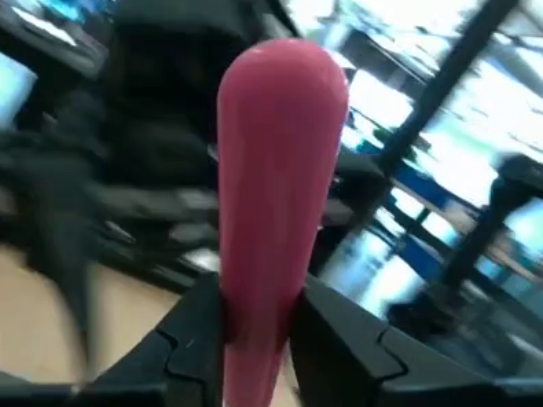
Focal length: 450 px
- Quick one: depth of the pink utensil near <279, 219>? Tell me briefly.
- Looks like 7.4 cm.
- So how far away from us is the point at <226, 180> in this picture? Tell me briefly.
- About 7.4 cm.
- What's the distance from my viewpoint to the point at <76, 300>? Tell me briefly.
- Approximately 13.0 cm.
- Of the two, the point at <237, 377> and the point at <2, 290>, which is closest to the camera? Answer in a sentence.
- The point at <237, 377> is the nearer one.
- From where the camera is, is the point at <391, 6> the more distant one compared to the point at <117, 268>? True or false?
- True
